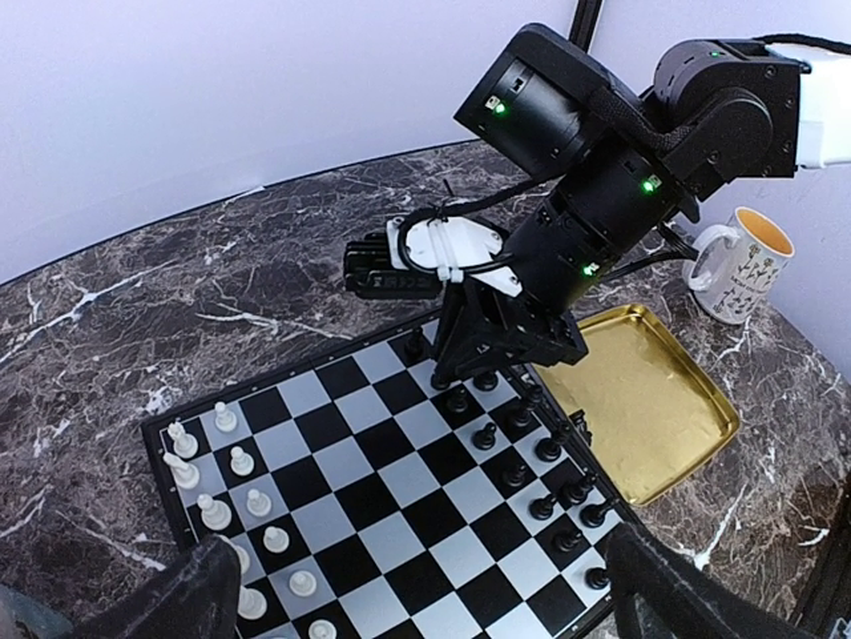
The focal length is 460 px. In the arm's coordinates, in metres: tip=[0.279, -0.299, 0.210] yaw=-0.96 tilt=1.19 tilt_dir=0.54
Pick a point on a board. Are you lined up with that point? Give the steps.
Board: at (415, 538)
Spot straight below the gripper: (377, 630)
Gap right in the picture ≈ 0.022 m
Gap up in the picture ≈ 0.060 m
Picture right, in the arm's axes = (cos(yaw), sin(yaw)) = (cos(-0.96), sin(-0.96)) = (0.574, -0.819)
Picture up, in the arm's axes = (-sin(yaw), cos(yaw)) = (0.819, 0.574)
Move = gap right · picture right + gap up · picture up = 0.022 · (0.574, -0.819) + 0.060 · (0.819, 0.574) = (0.062, 0.016) m
New position = tip + move = (0.279, -0.299) + (0.062, 0.016) = (0.341, -0.283) m
Length of the move = √(0.062² + 0.016²) = 0.064 m
Lined up (within 0.02 m)? 0.064 ≥ 0.02, so no
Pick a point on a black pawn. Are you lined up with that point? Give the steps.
Black pawn: at (483, 438)
Spot straight below the gripper: (377, 630)
Gap right in the picture ≈ 0.070 m
Gap up in the picture ≈ 0.131 m
Picture right, in the arm's axes = (cos(yaw), sin(yaw)) = (cos(-0.96), sin(-0.96)) = (0.574, -0.819)
Picture up, in the arm's axes = (-sin(yaw), cos(yaw)) = (0.819, 0.574)
Move = gap right · picture right + gap up · picture up = 0.070 · (0.574, -0.819) + 0.131 · (0.819, 0.574) = (0.147, 0.018) m
New position = tip + move = (0.279, -0.299) + (0.147, 0.018) = (0.426, -0.281) m
Length of the move = √(0.147² + 0.018²) = 0.148 m
Lined up (within 0.02 m)? 0.148 ≥ 0.02, so no
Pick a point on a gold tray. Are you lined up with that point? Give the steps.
Gold tray: at (657, 413)
Spot straight below the gripper: (377, 630)
Gap right in the picture ≈ 0.245 m
Gap up in the picture ≈ 0.168 m
Picture right, in the arm's axes = (cos(yaw), sin(yaw)) = (cos(-0.96), sin(-0.96)) = (0.574, -0.819)
Picture up, in the arm's axes = (-sin(yaw), cos(yaw)) = (0.819, 0.574)
Move = gap right · picture right + gap up · picture up = 0.245 · (0.574, -0.819) + 0.168 · (0.819, 0.574) = (0.278, -0.104) m
New position = tip + move = (0.279, -0.299) + (0.278, -0.104) = (0.557, -0.403) m
Length of the move = √(0.278² + (-0.104)²) = 0.297 m
Lined up (within 0.02 m)? 0.297 ≥ 0.02, so no
